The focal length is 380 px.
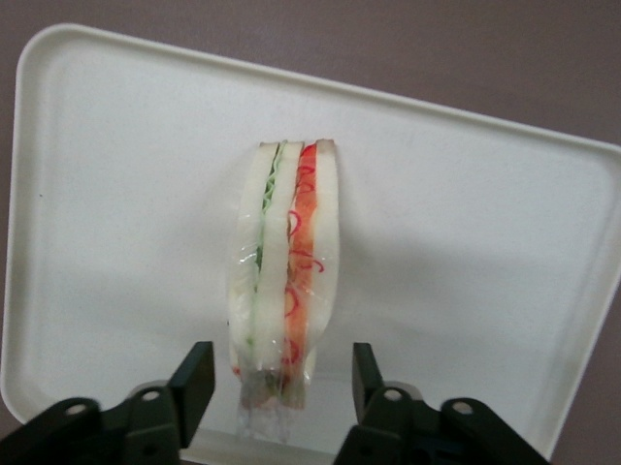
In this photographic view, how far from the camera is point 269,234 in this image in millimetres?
167

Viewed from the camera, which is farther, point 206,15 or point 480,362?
point 480,362

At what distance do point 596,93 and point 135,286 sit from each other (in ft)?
1.017

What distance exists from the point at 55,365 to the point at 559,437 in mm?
358

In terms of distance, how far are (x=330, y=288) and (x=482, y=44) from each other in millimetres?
172

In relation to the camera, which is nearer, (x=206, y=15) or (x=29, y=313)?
(x=206, y=15)

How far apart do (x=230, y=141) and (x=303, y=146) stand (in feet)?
0.160

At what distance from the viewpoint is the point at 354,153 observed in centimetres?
23.0

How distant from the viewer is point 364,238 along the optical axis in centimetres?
24.0

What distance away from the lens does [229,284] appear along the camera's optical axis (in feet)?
0.555

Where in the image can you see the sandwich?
(285, 291)

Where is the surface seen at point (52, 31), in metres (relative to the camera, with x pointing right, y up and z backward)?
(-0.148, 0.117, -0.213)

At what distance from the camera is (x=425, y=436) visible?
0.102 m

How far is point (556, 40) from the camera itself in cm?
21.7

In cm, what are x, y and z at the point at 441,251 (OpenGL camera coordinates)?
(8.2, -0.9, -24.1)

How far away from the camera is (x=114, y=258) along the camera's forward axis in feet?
0.801

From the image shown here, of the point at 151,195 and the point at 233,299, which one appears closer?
the point at 233,299

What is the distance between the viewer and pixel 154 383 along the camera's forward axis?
0.126 m
